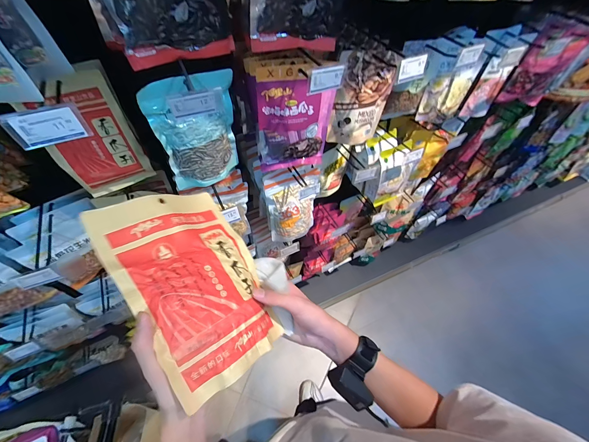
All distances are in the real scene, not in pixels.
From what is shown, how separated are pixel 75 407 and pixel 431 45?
181.3 cm

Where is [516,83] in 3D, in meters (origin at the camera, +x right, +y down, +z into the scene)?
(0.737, -0.455, 0.876)

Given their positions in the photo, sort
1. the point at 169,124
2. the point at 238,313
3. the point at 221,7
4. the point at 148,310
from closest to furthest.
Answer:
the point at 148,310, the point at 238,313, the point at 221,7, the point at 169,124

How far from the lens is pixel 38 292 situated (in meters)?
0.686

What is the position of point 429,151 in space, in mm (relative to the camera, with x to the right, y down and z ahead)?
(494, -254, 967)

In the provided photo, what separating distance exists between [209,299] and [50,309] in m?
0.764

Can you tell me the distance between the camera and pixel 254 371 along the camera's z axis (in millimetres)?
1361

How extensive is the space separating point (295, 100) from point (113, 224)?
425 mm

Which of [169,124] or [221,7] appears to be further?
[169,124]

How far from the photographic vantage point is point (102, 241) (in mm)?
312

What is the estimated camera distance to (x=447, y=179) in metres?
1.277

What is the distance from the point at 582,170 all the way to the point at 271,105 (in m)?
2.669

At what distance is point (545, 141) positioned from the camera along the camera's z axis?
49.89 inches

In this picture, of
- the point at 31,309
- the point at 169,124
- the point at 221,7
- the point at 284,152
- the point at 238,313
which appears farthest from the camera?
the point at 31,309

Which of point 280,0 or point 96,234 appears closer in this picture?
point 96,234

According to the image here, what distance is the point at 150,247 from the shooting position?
0.334 meters

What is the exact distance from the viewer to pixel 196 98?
0.396 meters

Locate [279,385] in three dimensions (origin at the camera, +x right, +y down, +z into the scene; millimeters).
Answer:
(-76, 839, 1349)

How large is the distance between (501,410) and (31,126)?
658 millimetres

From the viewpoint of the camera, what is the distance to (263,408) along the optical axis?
1.319 m

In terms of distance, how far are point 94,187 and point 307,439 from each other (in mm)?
636

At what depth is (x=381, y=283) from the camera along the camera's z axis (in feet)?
5.878

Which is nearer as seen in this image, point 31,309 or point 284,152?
point 284,152
